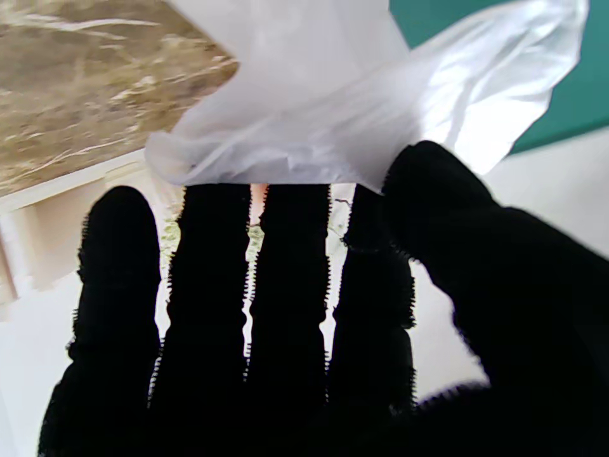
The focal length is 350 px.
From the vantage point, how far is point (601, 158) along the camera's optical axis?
57.9 cm

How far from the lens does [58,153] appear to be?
374mm

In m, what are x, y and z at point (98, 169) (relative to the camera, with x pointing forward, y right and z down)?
(0.493, -0.308, -0.089)

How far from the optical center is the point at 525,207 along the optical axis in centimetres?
58.2

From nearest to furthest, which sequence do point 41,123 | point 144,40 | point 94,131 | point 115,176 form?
point 144,40, point 41,123, point 94,131, point 115,176

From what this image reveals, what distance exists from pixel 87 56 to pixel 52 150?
199mm

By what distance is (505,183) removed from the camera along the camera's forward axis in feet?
1.913

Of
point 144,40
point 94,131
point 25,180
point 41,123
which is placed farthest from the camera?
point 25,180

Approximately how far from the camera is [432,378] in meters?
0.598

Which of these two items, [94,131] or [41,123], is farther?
[94,131]

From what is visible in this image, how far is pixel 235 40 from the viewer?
267 millimetres

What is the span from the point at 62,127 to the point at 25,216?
36.4cm

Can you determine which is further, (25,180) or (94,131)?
(25,180)

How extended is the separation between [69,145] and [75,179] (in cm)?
17.4

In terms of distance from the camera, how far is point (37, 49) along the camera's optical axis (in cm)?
19.8

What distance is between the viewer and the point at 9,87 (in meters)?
0.225

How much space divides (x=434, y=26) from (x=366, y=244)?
18.7cm

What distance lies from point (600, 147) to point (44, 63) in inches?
28.90

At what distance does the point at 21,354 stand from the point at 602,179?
1.006 meters

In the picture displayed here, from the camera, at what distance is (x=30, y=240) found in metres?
0.563

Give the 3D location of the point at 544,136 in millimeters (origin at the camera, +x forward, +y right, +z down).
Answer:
(190, 125, -48)

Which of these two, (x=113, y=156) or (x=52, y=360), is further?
(x=52, y=360)

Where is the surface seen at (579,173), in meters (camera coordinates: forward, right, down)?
(0.579, 0.432, -0.087)
